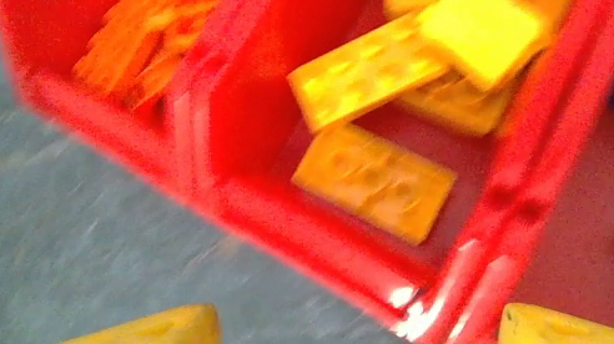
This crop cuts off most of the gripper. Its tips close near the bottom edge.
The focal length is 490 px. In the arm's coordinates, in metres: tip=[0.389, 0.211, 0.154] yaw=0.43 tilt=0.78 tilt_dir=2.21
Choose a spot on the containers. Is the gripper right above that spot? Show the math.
Containers: pixel (255, 211)
Where the gripper would land: (411, 313)
Gap right in the image: about -0.062 m
Gap up in the image: about 0.040 m
Image right, in the arm's axes = (cos(yaw), sin(yaw)) = (cos(0.43), sin(0.43)) = (0.909, 0.417)
Image up, in the arm's axes = (-sin(yaw), cos(yaw)) = (-0.417, 0.909)
Move = gap right * image right + gap up * image up = -0.062 * (0.909, 0.417) + 0.040 * (-0.417, 0.909) = (-0.073, 0.011) m
Target = tip + move = (0.389, 0.211) + (-0.073, 0.011) = (0.316, 0.222) m
Length of the move = sqrt((-0.073)^2 + 0.011^2) = 0.074 m
Lined up (within 0.02 m)? 0.074 >= 0.02, so no
